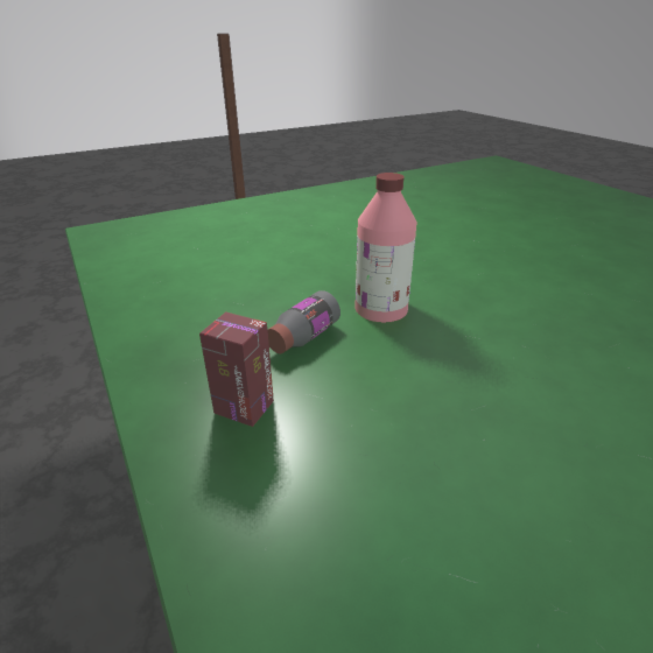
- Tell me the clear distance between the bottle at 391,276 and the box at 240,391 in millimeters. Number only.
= 180
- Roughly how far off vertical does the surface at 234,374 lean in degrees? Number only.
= 0
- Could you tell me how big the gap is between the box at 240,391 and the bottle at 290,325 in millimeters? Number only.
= 60
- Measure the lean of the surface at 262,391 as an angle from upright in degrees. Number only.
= 0
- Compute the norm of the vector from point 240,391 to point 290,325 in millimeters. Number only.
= 117
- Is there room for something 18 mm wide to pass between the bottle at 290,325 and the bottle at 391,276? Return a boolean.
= True
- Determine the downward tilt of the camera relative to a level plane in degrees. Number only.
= 33
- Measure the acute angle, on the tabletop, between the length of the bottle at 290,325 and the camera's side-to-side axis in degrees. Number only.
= 53
